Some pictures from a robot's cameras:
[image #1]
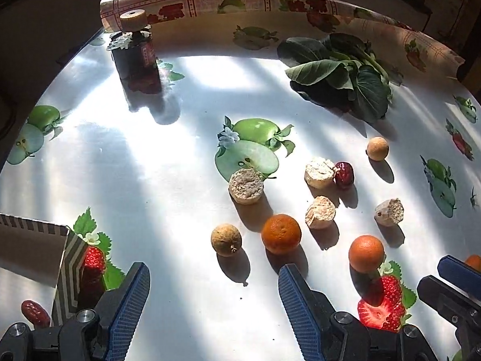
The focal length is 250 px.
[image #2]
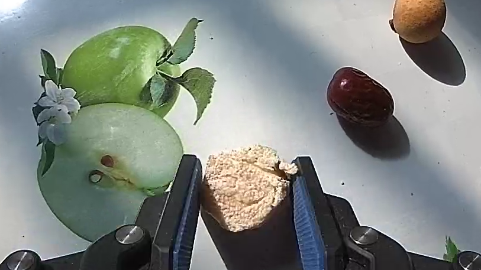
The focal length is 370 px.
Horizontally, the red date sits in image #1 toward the left.
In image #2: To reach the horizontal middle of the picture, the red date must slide left.
